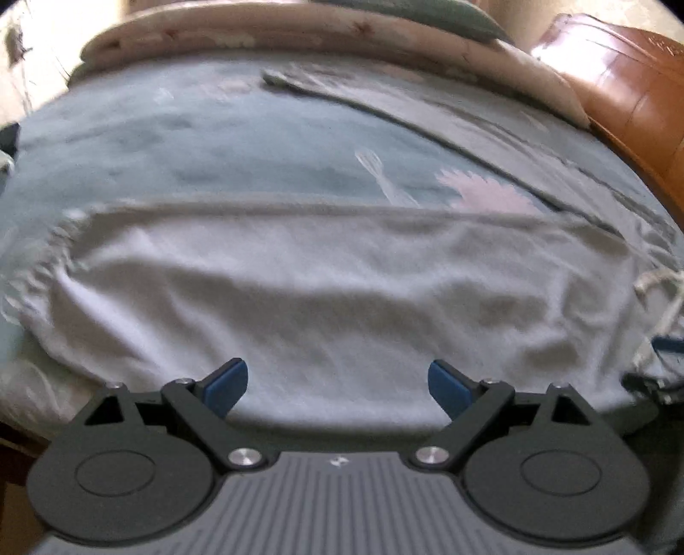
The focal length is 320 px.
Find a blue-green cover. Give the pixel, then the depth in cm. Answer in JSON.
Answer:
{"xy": [192, 141], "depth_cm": 32.0}

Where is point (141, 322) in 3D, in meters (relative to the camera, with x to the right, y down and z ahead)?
(-0.126, 0.022, 0.176)

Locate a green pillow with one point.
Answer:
(428, 17)

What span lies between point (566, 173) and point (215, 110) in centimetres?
58.2

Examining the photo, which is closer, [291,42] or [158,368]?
[158,368]

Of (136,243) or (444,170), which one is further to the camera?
(444,170)

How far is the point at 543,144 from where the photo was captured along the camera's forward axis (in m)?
0.523

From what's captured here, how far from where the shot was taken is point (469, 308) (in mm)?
214

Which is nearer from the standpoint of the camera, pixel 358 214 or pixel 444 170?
pixel 358 214

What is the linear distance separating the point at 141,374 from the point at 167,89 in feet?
1.837

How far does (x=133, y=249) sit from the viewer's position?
0.670 feet

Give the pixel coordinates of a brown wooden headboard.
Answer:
(632, 94)

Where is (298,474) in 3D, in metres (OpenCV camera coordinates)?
(-0.008, 0.036, 0.054)

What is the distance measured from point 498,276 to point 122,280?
290 millimetres

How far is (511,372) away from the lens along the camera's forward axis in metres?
0.189

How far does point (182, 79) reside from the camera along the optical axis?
492mm

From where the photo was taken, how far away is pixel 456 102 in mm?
579

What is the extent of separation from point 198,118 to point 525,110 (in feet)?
2.881

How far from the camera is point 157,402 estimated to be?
0.262 ft

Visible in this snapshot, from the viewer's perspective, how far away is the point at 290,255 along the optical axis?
222 mm
